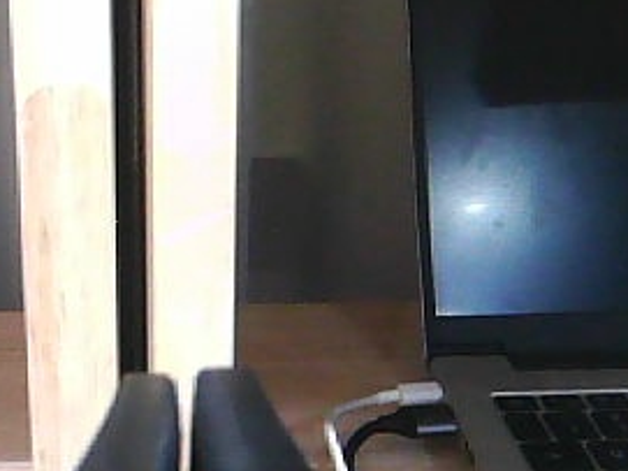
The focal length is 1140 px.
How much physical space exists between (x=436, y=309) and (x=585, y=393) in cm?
6.6

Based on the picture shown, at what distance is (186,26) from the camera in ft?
0.673

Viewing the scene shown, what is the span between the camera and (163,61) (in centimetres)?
20.6

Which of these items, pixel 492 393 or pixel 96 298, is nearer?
pixel 96 298

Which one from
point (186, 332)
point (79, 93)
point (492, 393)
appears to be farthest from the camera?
point (492, 393)

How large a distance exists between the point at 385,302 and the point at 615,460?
0.161 metres

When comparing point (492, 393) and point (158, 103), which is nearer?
point (158, 103)

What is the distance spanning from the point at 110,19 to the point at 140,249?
46 mm

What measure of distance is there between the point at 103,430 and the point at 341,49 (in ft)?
1.649

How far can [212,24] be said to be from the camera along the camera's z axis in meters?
0.206

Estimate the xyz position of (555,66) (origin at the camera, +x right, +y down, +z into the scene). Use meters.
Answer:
(0.103, -0.074, 0.505)

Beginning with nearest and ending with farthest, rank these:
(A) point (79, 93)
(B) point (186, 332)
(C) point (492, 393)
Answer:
(A) point (79, 93)
(B) point (186, 332)
(C) point (492, 393)

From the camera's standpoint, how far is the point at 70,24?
20.0 cm

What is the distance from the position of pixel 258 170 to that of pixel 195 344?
15.11 inches

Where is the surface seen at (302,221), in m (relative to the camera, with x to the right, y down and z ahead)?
(-0.007, -0.008, 0.626)

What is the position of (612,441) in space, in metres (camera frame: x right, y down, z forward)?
(0.108, 0.075, 0.444)

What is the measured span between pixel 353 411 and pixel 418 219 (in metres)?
0.090

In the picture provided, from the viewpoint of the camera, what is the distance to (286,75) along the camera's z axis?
1.946 ft

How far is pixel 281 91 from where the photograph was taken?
597mm

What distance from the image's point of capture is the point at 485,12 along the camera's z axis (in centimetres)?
50.2

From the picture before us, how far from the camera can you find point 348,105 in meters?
0.602

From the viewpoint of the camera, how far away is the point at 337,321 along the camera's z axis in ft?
1.809
